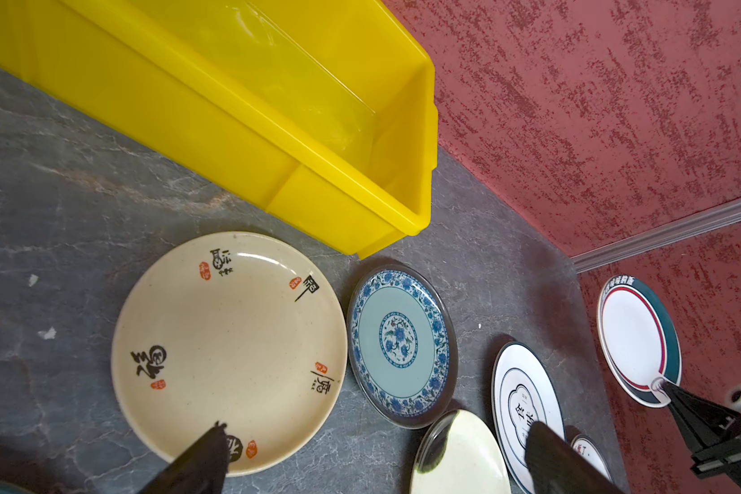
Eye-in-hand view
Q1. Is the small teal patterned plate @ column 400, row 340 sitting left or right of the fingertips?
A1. Right.

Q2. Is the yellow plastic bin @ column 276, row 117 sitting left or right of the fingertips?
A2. Left.

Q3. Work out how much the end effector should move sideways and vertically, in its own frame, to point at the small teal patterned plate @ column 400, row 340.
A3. 2.7cm to the right, 12.0cm down.

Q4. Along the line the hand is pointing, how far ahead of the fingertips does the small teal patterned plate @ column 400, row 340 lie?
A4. 19.3cm.

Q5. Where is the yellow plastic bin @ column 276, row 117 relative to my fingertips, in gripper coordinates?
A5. 5.6cm to the left, 8.2cm up, 13.3cm forward.

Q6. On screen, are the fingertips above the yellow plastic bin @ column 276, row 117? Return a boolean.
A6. False.

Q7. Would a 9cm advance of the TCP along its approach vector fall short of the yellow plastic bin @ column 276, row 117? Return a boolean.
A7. True

